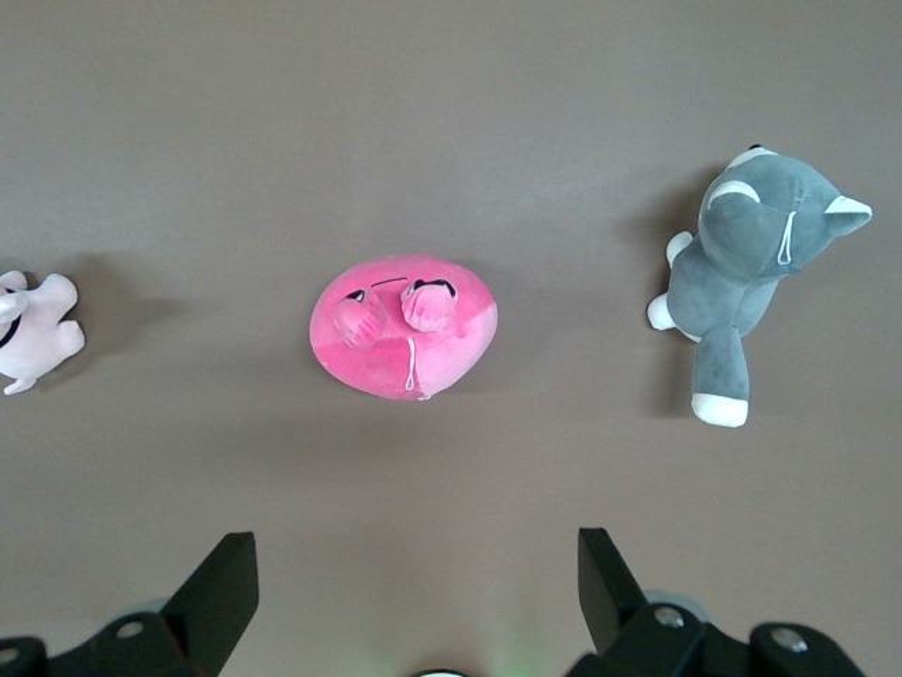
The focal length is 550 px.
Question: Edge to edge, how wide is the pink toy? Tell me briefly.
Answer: Width-wise, the pink toy comes in at 0.173 m.

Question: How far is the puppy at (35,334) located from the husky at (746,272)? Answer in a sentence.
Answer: Taking depth into account, the puppy and the husky are 0.733 m apart.

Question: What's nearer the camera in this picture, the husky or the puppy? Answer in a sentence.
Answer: Out of the husky and the puppy, closest to the camera is the husky.

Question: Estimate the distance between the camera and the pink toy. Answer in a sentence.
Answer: Relative to the camera, the pink toy sits at a depth of 0.484 m.

